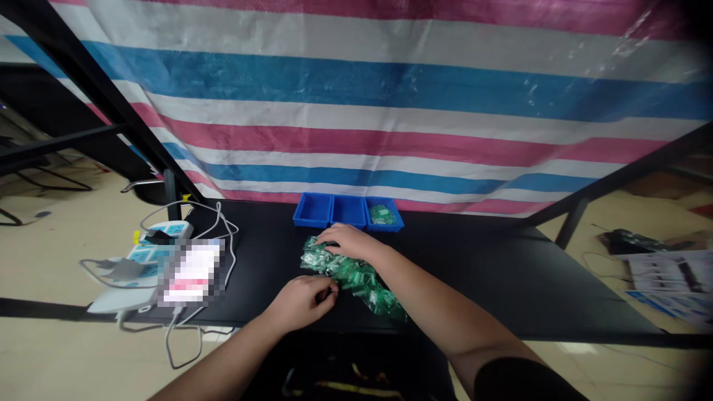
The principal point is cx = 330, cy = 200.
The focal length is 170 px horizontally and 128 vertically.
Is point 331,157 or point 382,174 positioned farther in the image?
point 382,174

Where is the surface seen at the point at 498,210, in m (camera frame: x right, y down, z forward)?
(0.621, 0.051, 0.644)

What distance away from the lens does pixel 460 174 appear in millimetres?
461

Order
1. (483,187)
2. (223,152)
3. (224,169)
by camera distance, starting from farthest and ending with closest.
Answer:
1. (483,187)
2. (224,169)
3. (223,152)

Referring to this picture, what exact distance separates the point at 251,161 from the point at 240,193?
194 millimetres

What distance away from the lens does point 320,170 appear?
47.8 centimetres

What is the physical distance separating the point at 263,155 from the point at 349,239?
0.328 metres

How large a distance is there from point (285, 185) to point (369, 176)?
25.2 centimetres

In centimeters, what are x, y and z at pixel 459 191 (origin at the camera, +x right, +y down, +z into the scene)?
(38.4, -3.5, 51.8)

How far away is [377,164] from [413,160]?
0.288 ft

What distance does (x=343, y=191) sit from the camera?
54.7 cm

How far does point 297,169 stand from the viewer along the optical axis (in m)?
0.478

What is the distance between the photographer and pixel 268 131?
1.183ft

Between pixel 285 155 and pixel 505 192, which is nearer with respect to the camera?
pixel 285 155

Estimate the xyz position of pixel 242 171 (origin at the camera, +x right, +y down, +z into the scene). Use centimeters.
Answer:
(-24.0, -10.2, 47.4)

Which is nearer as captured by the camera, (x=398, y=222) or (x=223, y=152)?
(x=223, y=152)

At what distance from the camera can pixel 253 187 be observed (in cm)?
53.8

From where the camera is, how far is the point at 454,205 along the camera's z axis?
0.595m

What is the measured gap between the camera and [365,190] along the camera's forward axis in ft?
1.763

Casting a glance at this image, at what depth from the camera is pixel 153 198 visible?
0.737m

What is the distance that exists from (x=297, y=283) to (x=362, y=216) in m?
0.269

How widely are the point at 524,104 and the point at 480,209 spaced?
1.592 feet

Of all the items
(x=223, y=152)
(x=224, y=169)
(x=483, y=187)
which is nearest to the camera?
(x=223, y=152)
